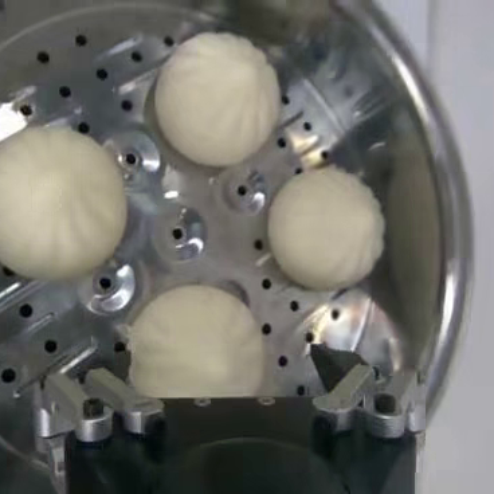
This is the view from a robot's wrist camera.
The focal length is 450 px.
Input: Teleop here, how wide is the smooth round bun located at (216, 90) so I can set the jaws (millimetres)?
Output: 67 millimetres
